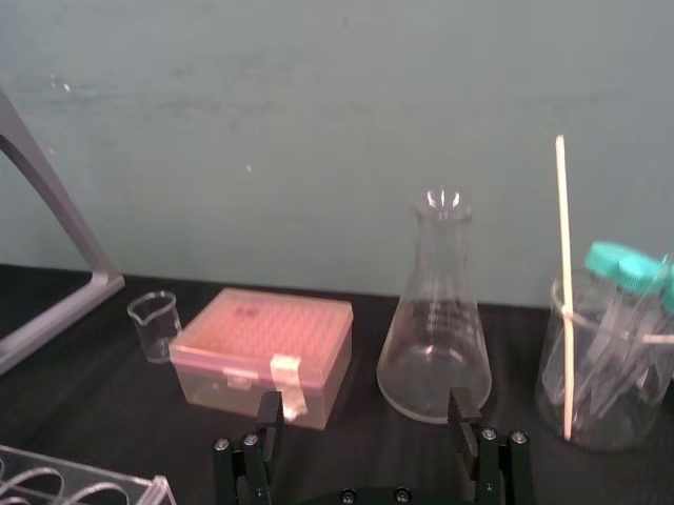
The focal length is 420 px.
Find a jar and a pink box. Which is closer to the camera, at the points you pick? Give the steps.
Jar: pixel (606, 380), depth ≈ 24.6 cm
Pink box: pixel (264, 348), depth ≈ 29.0 cm
Comparison: 24.6 < 29.0
Answer: jar
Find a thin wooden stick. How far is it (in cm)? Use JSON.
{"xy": [566, 285], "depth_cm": 25.9}
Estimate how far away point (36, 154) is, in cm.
36.8
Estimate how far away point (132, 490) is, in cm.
17.6
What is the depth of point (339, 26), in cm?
56.2
